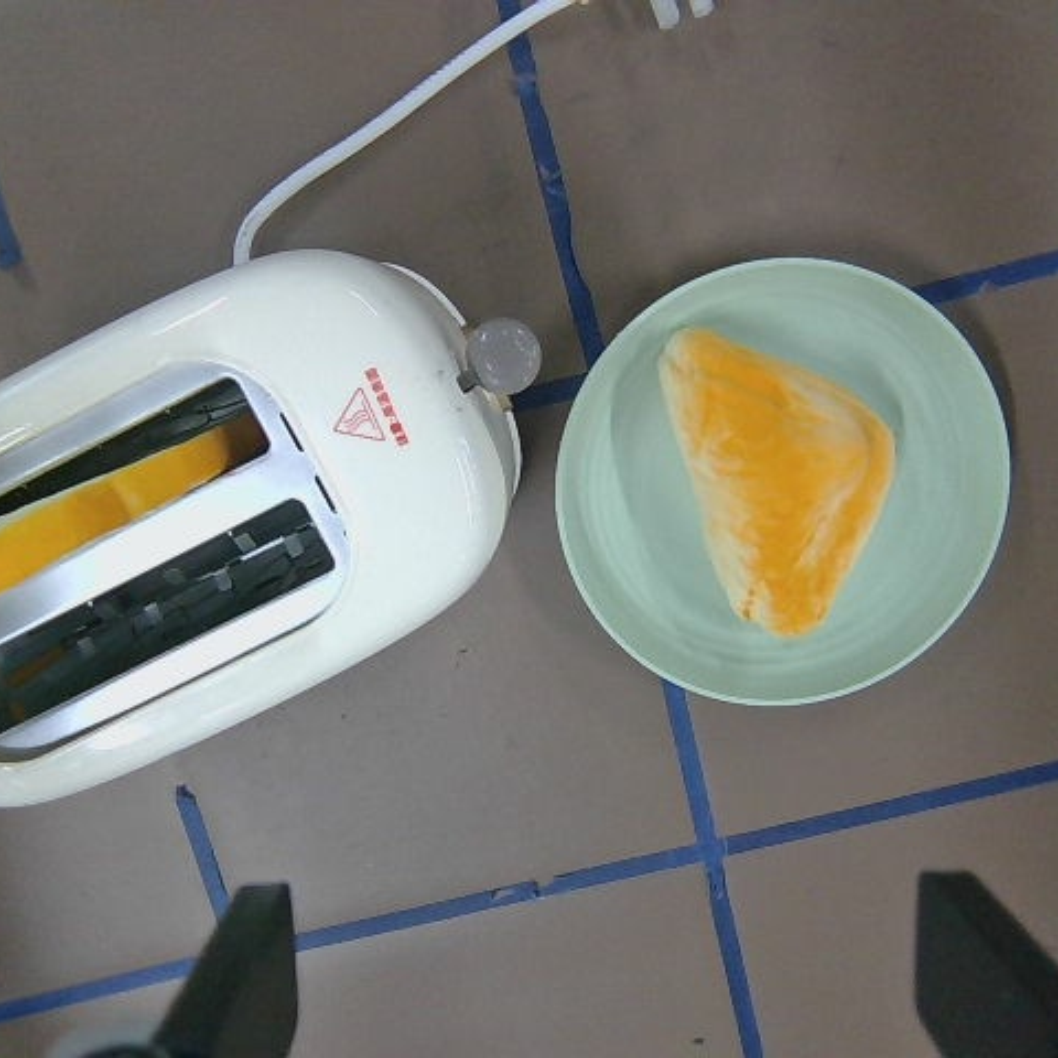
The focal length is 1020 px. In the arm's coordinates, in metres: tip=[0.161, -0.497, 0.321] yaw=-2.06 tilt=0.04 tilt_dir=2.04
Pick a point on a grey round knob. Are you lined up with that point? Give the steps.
Grey round knob: pixel (501, 351)
Going straight down, the gripper lands at: (568, 574)
Gap right in the image: about -0.023 m
Gap up in the image: about 0.093 m
Image right, in the arm's axes = (cos(yaw), sin(yaw)) = (cos(-2.06), sin(-2.06)) = (-0.470, -0.883)
Image up, in the arm's axes = (-sin(yaw), cos(yaw)) = (0.883, -0.470)
Move = gap right * image right + gap up * image up = -0.023 * (-0.470, -0.883) + 0.093 * (0.883, -0.470) = (0.093, -0.023) m
Goal = tip + move = (0.161, -0.497) + (0.093, -0.023) = (0.254, -0.520) m
Length of the move = sqrt(0.093^2 + (-0.023)^2) = 0.096 m
Lined up (within 0.02 m)? 0.096 >= 0.02, so no
